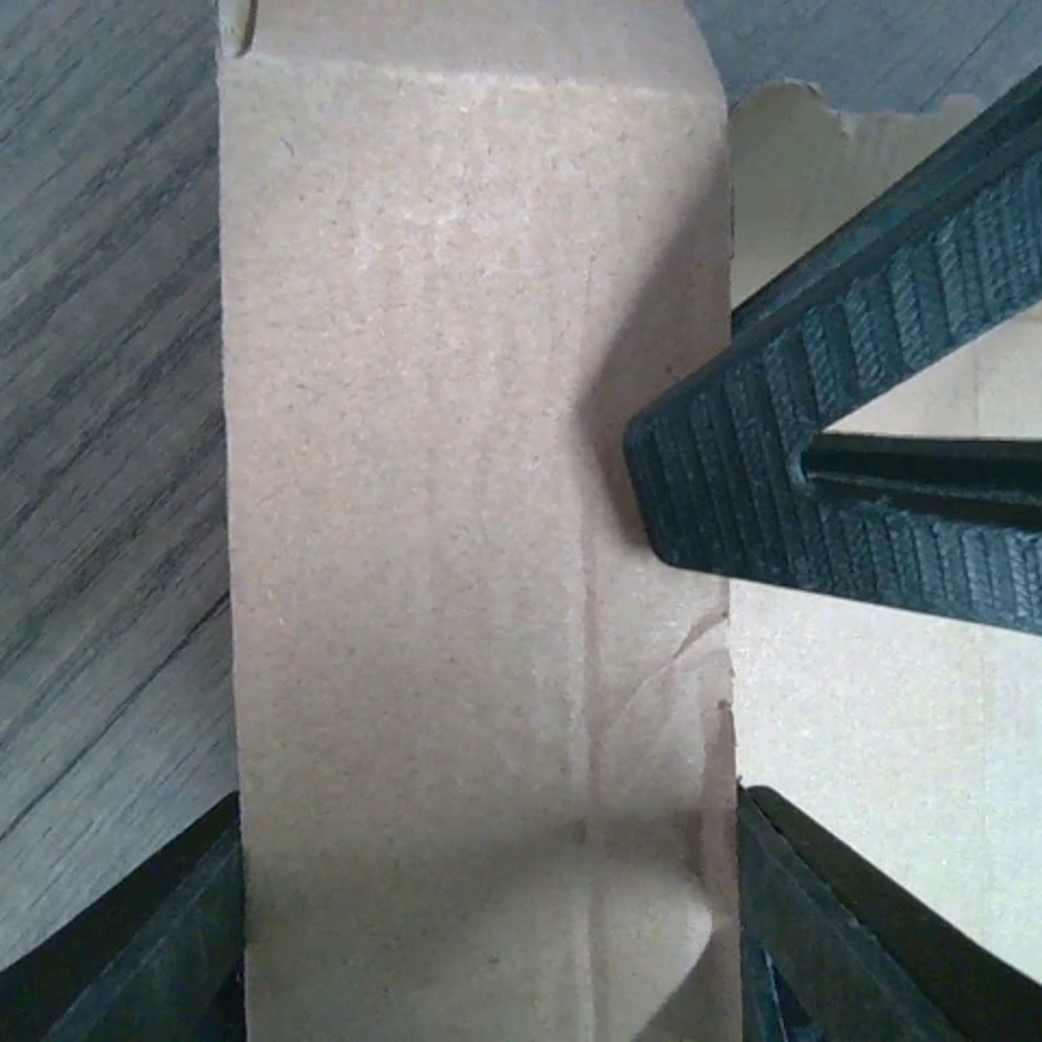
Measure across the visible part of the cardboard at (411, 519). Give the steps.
Real span ≈ 3.8 cm
Edge pixels: (231, 521), (635, 517)
Span in the image = √((635 − 231)² + (521 − 517)²) = 404 px
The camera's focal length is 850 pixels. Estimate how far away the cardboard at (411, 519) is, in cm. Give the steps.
Depth = focal length × real span ÷ span in the image = 850 × 3.8 ÷ 404 = 8.0 cm
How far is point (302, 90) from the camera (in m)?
0.075
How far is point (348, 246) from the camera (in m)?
0.077
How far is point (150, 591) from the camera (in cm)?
15.9
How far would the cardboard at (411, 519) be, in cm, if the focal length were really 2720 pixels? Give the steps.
Depth = focal length × real span ÷ span in the image = 2720 × 3.8 ÷ 404 = 25.6 cm
